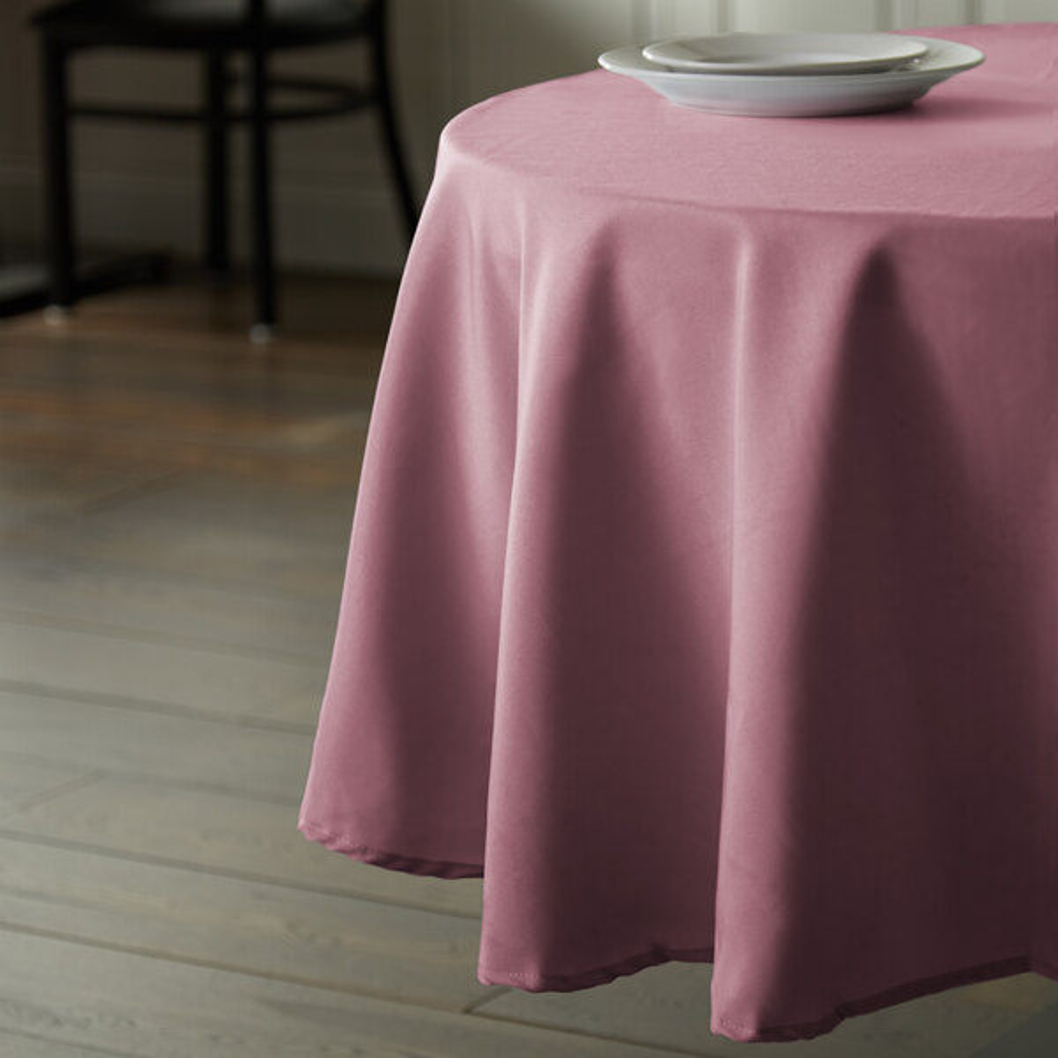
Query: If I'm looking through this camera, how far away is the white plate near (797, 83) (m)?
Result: It's about 2.23 metres away.
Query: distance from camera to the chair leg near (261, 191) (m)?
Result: Maybe 4.66 metres.
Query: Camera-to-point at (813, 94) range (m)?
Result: About 2.24 metres from the camera.
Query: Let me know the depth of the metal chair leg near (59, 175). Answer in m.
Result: About 4.87 metres from the camera.
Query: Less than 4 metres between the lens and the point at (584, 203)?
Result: yes
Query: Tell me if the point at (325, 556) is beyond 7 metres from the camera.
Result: no
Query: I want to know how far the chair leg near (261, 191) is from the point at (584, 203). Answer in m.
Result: It's about 2.61 metres.
